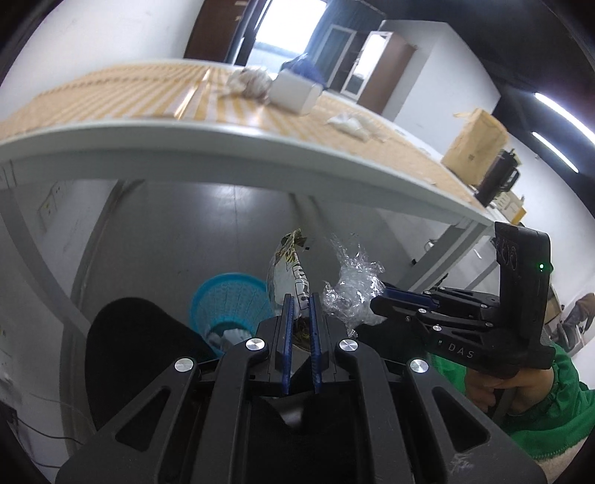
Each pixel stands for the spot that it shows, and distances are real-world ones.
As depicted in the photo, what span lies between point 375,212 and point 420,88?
1756 mm

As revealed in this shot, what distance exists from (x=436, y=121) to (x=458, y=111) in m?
0.480

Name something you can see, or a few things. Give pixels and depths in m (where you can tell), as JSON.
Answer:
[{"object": "green sleeve", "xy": [550, 402]}, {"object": "printed snack wrapper", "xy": [288, 268], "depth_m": 0.146}, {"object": "table", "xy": [186, 138], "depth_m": 0.155}, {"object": "blue mesh bin", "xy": [231, 305]}]

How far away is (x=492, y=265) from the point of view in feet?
3.951

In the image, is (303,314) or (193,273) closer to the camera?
(303,314)

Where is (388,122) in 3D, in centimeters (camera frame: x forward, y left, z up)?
(112.2, -51.7, 72.4)

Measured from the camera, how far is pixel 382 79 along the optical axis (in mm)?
2058

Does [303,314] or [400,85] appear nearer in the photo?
[303,314]

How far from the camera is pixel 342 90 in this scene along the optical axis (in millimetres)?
2454

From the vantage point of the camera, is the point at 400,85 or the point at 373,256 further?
the point at 400,85

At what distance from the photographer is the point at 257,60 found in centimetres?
263.1

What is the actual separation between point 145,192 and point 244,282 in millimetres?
893

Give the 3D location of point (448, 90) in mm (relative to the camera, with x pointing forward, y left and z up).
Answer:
(1960, -1917, 2017)

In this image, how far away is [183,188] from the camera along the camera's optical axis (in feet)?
3.855

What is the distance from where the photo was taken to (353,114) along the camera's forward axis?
38.1 cm

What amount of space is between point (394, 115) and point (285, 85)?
8.617ft

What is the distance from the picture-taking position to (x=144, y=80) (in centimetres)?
24.6

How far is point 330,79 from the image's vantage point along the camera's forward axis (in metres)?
2.694
